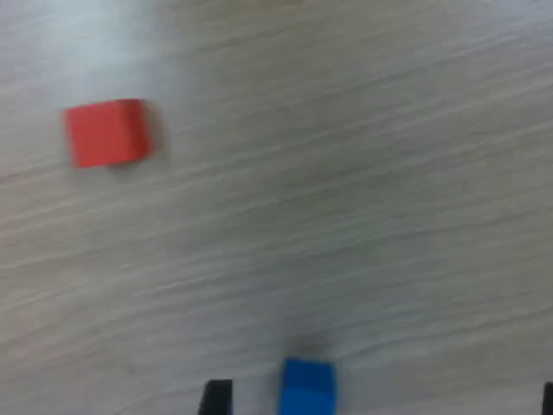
### Which side of the blue cube near (308, 388), right or left in the image, would need padding to protect it from a sideways knock against the red cube near (108, 131)?
[A] left [B] right
[A]

### In OpenGL-style texture coordinates with v = 0 at the bottom of the image, which has the smaller v, the blue cube near (308, 388) or the red cube near (108, 131)?
[A] the blue cube [B] the red cube
[A]

### Suppose the photo is turned upside down. Does the red cube near (108, 131) end up nearer the top than the blue cube near (308, 388)?
[A] yes [B] no
[B]

### Suppose a toss meant for the red cube near (108, 131) hit the blue cube near (308, 388) instead. Did it go wide to the left or right of the target, as seen by the camera?
[A] right [B] left
[A]

